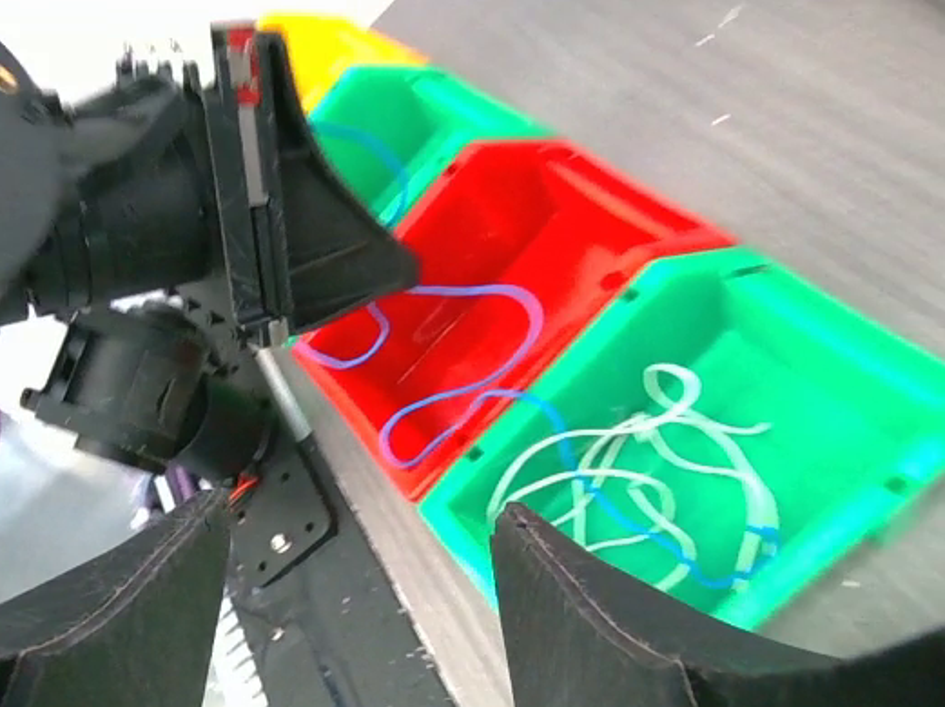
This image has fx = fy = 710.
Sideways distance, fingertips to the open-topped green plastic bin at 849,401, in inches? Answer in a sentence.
With respect to the gripper tips, the lateral displacement of the open-topped green plastic bin at 849,401 is 7.6 in right.
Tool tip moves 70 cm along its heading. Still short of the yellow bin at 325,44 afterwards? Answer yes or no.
No.
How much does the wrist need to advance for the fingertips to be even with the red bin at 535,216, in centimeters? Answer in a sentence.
Along the gripper's pointing direction, the red bin at 535,216 lies ahead of the fingertips by 25.8 cm.
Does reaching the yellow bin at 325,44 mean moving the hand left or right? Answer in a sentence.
From the hand's current position, the yellow bin at 325,44 is to the left.
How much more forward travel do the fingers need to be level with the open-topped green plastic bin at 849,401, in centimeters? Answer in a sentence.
The approach depth from the fingertips to the open-topped green plastic bin at 849,401 is about 10.8 cm.
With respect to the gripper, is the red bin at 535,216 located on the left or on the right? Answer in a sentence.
The lateral correction needed for the red bin at 535,216 is to the right.
